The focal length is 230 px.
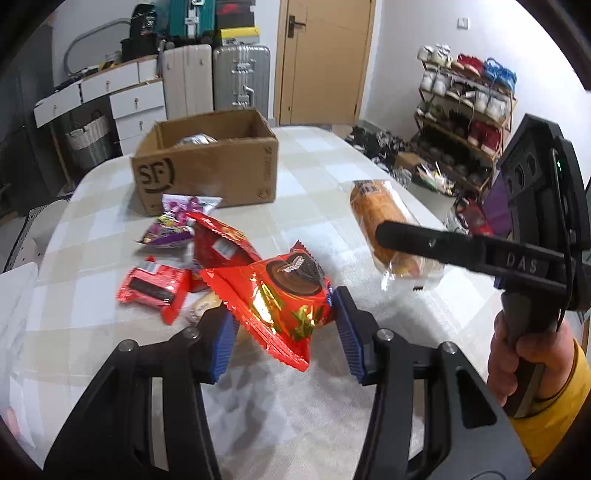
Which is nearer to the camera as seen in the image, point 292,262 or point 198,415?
point 198,415

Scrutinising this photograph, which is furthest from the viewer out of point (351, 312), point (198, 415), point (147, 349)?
point (351, 312)

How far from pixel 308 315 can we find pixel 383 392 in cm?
4.9

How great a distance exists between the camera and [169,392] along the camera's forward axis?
0.043 metres

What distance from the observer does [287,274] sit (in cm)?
10.5

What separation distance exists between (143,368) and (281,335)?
5.7cm

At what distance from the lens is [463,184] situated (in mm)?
1346

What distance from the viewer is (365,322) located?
8.0cm

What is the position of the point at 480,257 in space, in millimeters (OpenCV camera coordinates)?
(99, 11, 89)

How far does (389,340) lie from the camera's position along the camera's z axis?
67 mm

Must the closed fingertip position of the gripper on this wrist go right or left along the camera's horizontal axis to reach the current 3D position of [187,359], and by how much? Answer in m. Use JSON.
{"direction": "left", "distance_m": 0.032}

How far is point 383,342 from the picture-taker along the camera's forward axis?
66 millimetres

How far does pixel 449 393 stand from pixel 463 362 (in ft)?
0.050

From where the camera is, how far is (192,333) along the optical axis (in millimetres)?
69

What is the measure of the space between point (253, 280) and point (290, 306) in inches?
0.77

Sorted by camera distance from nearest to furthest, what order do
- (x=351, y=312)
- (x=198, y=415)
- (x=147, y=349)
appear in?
(x=198, y=415) → (x=147, y=349) → (x=351, y=312)

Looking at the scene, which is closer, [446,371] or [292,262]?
[446,371]

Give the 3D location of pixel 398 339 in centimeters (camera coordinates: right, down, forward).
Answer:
(3.6, 3.5, 6.7)

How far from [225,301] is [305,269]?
0.042 metres

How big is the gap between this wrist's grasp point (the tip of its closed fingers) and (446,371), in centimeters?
9.5

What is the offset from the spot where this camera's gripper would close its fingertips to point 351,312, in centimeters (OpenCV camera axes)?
(2.4, -0.4, -4.3)

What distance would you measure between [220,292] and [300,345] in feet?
0.133

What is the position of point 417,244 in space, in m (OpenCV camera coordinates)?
(0.077, 0.004, 0.127)

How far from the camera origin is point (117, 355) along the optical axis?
5.1 cm

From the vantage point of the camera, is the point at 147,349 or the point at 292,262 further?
the point at 292,262

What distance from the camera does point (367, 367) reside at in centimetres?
6.1
